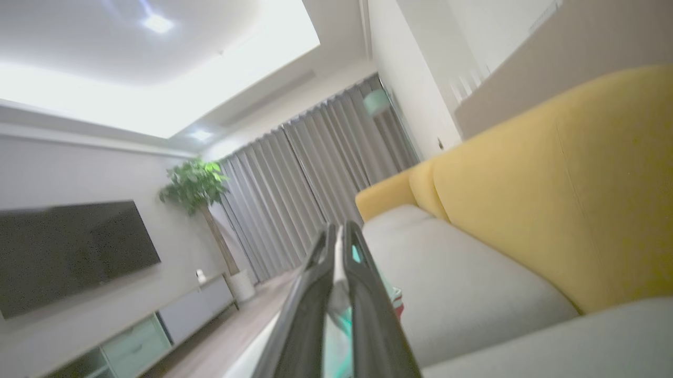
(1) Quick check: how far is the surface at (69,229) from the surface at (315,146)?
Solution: 2.74 metres.
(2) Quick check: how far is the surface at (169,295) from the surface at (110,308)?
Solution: 0.55 metres.
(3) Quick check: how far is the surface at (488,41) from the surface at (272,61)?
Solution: 2.13 metres.
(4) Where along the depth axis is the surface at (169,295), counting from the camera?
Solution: 2.54 metres.
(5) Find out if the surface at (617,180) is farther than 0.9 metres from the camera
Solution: No.
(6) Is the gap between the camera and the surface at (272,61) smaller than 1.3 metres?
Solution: No.
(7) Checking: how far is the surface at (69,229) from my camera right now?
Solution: 1.92 metres.
